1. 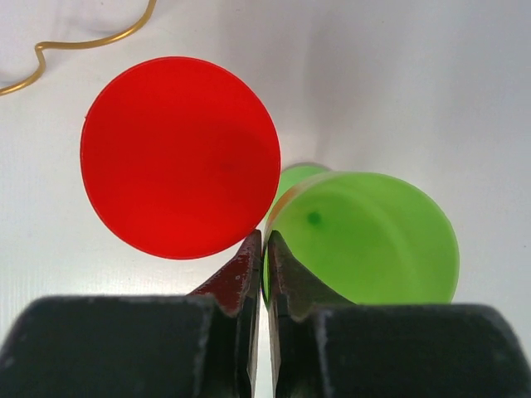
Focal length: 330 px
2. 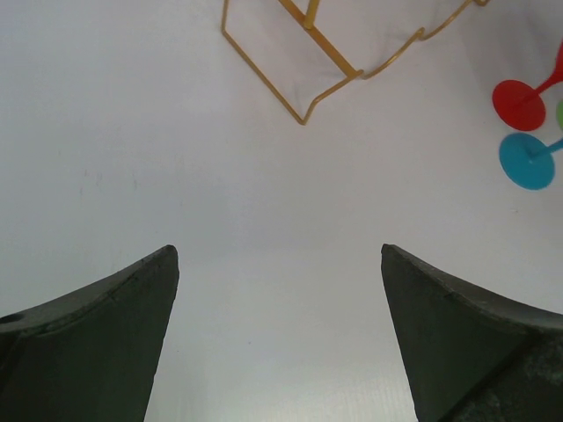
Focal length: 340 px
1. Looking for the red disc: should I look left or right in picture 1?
left
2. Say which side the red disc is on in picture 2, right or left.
right
